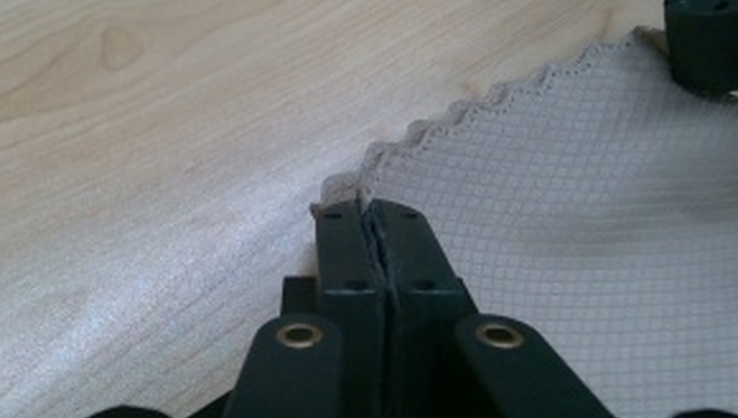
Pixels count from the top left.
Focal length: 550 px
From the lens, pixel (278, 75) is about 150 mm away.
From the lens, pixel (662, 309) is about 139 mm away.
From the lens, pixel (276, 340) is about 70 mm away.
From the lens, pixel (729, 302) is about 144 mm away.
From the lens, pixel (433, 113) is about 156 mm away.
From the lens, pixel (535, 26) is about 181 mm away.
